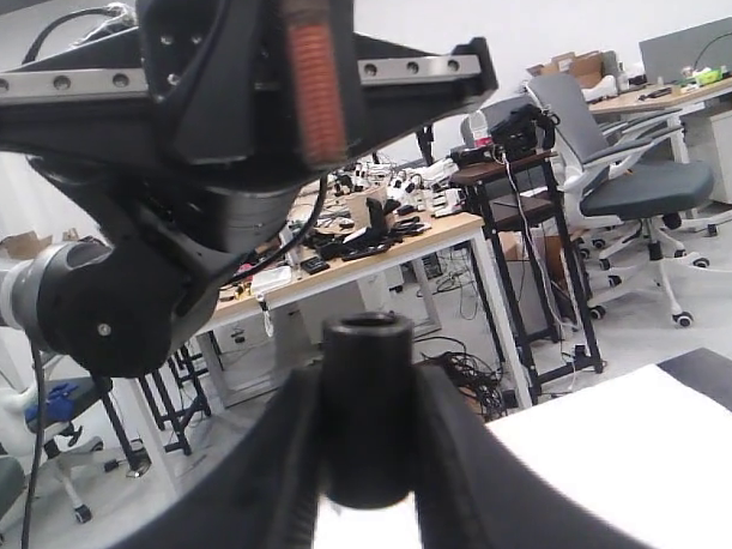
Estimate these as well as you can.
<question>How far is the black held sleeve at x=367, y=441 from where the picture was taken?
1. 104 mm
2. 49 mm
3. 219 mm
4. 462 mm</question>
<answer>1.</answer>
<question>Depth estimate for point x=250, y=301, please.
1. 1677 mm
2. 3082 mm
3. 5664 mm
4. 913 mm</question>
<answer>1.</answer>
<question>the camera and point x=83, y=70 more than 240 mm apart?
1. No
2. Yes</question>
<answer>1.</answer>
